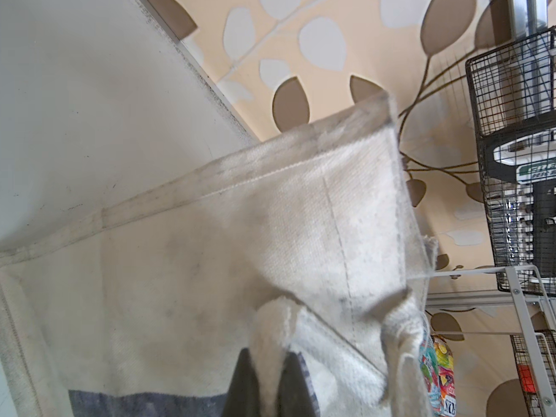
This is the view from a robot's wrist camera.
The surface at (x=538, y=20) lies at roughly thirty-four centimetres from the camera.
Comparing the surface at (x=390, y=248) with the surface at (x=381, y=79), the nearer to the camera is the surface at (x=390, y=248).
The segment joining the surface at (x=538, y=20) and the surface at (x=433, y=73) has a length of twelve centimetres.
